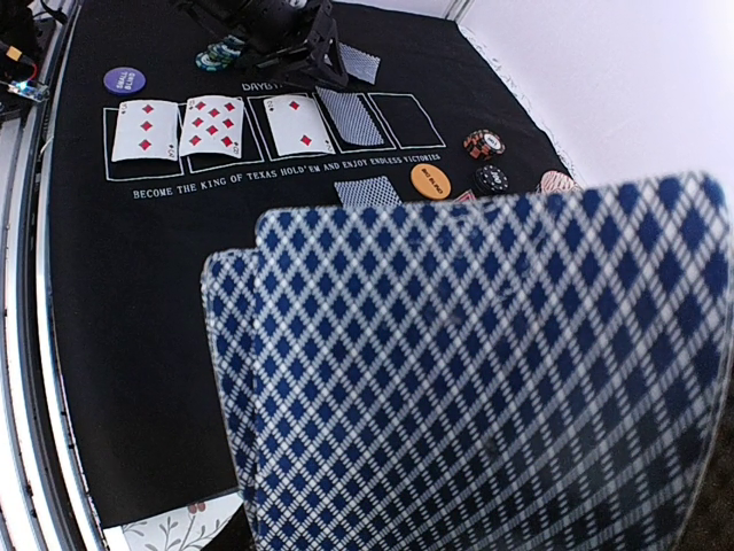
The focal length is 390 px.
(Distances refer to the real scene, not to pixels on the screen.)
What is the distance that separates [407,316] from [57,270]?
284 mm

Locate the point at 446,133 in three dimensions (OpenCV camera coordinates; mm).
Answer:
(99, -179, 474)

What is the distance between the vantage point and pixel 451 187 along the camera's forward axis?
428 mm

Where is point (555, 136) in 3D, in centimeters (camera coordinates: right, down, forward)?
(32.7, -24.1, 60.5)

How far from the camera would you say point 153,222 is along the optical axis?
277 mm

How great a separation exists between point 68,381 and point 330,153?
310 millimetres

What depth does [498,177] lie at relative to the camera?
450mm

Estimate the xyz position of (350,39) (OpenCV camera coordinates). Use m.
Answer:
(-0.028, -0.342, 0.502)

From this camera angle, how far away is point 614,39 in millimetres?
461

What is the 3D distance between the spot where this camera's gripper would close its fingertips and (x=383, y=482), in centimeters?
4.9

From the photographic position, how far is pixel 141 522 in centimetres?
18.9

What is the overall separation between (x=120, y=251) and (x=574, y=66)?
692mm

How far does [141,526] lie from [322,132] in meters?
0.38

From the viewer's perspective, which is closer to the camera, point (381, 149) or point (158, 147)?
point (158, 147)

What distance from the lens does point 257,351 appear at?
2.06 inches

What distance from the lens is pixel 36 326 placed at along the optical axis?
20.8cm

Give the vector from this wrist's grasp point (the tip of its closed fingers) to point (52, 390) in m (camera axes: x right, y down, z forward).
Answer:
(-0.208, 0.024, 0.095)

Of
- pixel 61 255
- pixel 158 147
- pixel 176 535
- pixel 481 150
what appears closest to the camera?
pixel 176 535

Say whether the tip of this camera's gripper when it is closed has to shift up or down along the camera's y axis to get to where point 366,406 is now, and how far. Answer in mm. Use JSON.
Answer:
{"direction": "up", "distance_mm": 35}

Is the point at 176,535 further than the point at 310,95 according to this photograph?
No

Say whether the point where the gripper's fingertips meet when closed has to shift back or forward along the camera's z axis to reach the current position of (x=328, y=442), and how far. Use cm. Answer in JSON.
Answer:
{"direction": "back", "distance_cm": 4.3}

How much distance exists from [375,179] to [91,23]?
1.372ft

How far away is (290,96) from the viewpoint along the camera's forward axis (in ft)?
1.28

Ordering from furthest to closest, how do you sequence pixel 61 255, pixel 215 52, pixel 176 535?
pixel 215 52 → pixel 61 255 → pixel 176 535

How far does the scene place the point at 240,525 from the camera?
0.06 meters

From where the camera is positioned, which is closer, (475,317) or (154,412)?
(475,317)

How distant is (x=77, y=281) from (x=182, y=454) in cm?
14.0
